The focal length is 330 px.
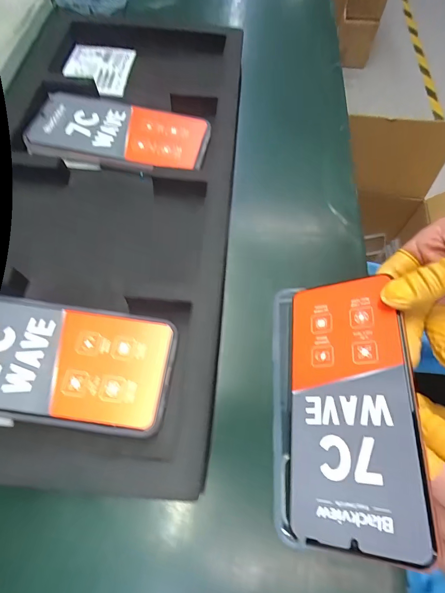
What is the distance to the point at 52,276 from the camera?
0.885 ft

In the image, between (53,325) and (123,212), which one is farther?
(123,212)

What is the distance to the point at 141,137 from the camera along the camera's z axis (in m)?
0.32

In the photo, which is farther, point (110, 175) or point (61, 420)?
point (110, 175)

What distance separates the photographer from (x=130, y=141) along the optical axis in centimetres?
32.1

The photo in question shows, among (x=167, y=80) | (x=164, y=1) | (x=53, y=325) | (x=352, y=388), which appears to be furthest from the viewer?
(x=164, y=1)

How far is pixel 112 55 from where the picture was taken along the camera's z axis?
399 millimetres

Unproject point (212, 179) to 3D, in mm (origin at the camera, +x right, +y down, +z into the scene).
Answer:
(-9, -100, 285)

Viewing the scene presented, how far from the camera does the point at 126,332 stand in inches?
9.23

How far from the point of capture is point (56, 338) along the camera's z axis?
23.1 centimetres

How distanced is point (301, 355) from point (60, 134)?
30.1 cm

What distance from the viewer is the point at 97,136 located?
32.0 cm

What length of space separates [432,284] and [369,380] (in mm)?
69

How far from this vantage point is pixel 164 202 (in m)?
0.29

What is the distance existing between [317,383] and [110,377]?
137 mm

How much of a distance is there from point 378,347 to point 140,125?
0.30 metres

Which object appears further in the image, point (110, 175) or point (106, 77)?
point (106, 77)

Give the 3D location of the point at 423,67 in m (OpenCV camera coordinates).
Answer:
(0.943, -1.076, 1.563)

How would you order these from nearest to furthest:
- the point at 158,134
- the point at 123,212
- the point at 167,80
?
the point at 123,212 → the point at 158,134 → the point at 167,80

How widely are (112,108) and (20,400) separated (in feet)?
0.94

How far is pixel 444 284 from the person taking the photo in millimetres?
198

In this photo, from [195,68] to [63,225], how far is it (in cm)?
24.7

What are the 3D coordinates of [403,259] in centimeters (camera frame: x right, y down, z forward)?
(12.8, -2.6, 23.4)
